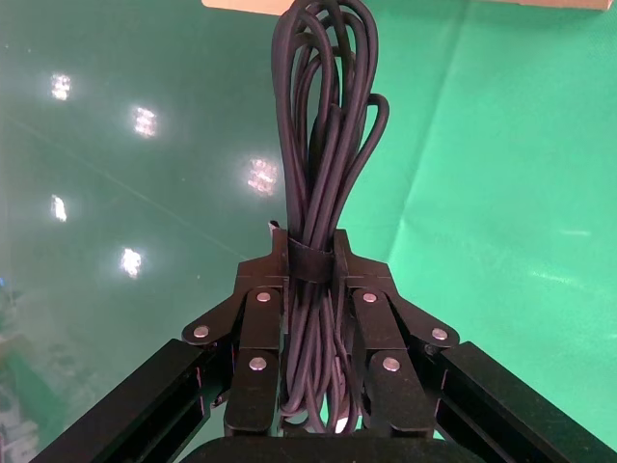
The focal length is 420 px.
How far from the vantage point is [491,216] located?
0.363 metres

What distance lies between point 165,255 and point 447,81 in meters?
0.425

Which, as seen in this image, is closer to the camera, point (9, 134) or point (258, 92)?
point (258, 92)

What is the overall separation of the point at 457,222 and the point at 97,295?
2.034 ft

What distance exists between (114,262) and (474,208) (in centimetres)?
55.0

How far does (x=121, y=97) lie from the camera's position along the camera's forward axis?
0.571 m

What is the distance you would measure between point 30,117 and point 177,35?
16.01 inches

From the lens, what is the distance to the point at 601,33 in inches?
12.03

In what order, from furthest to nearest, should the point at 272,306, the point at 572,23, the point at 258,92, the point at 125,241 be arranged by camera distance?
the point at 125,241
the point at 258,92
the point at 572,23
the point at 272,306

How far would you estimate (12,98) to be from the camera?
73.8cm

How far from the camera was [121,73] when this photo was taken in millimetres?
561

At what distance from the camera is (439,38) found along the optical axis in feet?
1.154

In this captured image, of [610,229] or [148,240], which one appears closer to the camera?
[610,229]

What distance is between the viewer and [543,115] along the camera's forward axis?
33.2 cm

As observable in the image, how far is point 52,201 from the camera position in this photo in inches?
28.92

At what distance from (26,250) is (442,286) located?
0.840 m

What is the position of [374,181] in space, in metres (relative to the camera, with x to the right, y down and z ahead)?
(0.062, -0.047, 0.404)

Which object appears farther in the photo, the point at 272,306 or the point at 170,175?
the point at 170,175

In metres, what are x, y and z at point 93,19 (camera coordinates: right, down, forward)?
(-0.301, -0.297, 0.572)

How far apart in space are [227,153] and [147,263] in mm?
237

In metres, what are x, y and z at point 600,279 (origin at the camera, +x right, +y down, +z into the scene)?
(0.227, 0.037, 0.336)

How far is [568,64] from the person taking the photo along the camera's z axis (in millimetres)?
318

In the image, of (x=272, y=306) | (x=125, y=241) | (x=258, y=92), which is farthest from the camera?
(x=125, y=241)
